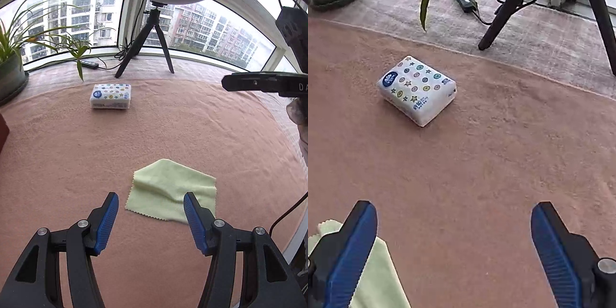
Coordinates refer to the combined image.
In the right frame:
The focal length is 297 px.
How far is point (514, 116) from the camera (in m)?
0.299
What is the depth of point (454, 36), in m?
0.383
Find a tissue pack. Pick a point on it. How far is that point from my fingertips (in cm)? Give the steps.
Where the fingertips would meet: at (454, 211), depth ≈ 12.9 cm
Tissue pack: at (416, 89), depth ≈ 29.8 cm
Ahead = object depth - fingertip depth = 29.8 - 12.9 = 16.9 cm
Right of the fingertips ≈ -3.8 cm
Down from the fingertips ≈ -7.8 cm
Distance = √(ahead² + right² + down²) = √(16.9² + (-3.8)² + (-7.8)²) = 19.0 cm
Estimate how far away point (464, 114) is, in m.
0.309
